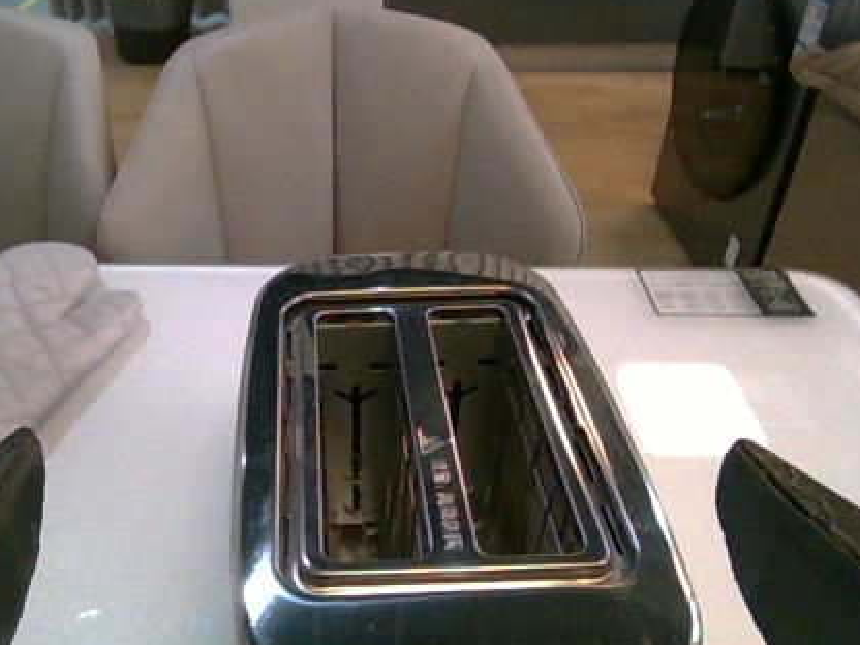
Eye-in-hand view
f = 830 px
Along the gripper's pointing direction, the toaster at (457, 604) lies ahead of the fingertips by 9.4 cm.
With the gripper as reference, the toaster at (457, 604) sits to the right.
